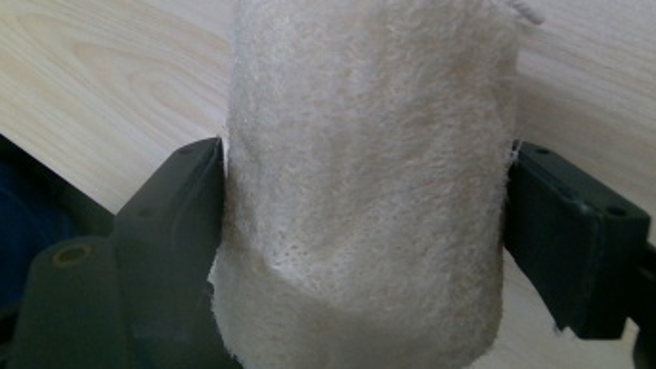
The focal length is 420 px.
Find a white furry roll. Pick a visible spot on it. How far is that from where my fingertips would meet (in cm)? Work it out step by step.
Where the fingertips would meet: pixel (353, 163), depth ≈ 11.2 cm
White furry roll: pixel (356, 276), depth ≈ 6.7 cm
Ahead = object depth − fingertip depth = 6.7 − 11.2 = -4.5 cm
Right of the fingertips ≈ -0.3 cm
Down from the fingertips ≈ 1.6 cm
Total distance = √(ahead² + right² + down²) = √((-4.5)² + (-0.3)² + 1.6²) = 4.8 cm
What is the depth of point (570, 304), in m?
0.07
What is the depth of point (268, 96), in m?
0.07
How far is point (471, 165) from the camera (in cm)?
6.9
